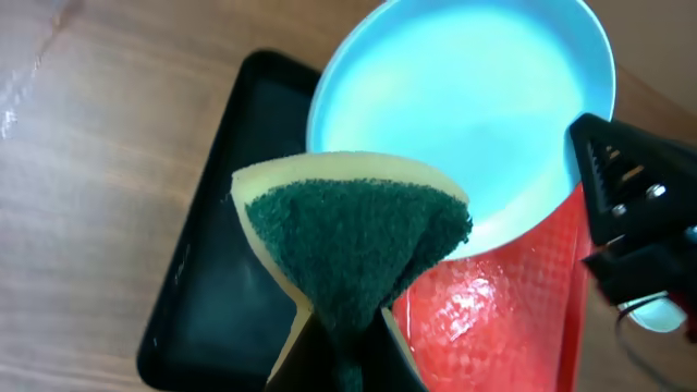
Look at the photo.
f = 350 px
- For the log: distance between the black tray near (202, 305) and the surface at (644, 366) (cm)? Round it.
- Around 61 centimeters
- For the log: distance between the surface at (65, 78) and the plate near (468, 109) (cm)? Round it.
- Around 30 centimeters
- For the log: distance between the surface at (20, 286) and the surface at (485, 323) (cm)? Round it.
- Around 42 centimeters
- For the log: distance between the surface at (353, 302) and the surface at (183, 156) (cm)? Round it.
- Around 26 centimeters
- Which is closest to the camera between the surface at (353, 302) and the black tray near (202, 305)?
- The surface at (353, 302)
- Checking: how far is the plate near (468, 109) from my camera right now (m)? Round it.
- Around 0.22 meters
